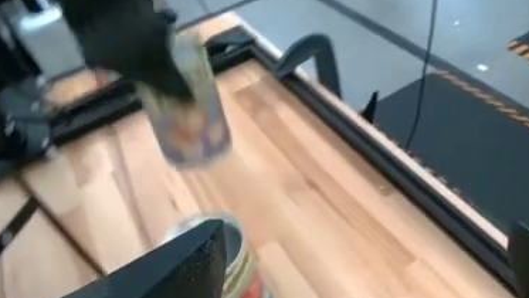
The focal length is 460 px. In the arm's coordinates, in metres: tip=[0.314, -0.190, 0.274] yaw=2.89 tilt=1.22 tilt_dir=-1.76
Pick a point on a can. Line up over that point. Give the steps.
Can: pixel (190, 128)
Spot straight below the gripper: below the image
Gap right in the image ≈ -0.152 m
Gap up in the image ≈ 0.241 m
Image right, in the arm's axes = (cos(yaw), sin(yaw)) = (cos(2.89), sin(2.89)) = (-0.969, 0.249)
Image up, in the arm's axes = (-sin(yaw), cos(yaw)) = (-0.249, -0.969)
Move = gap right × image right + gap up × image up = -0.152 × (-0.969, 0.249) + 0.241 × (-0.249, -0.969) = (0.087, -0.271) m
Target = tip + move = (0.314, -0.190) + (0.087, -0.271) = (0.401, -0.461) m
Distance to move = √(0.087² + (-0.271)²) = 0.285 m
Already lined up (within 0.02 m)? 0.285 ≥ 0.02, so no
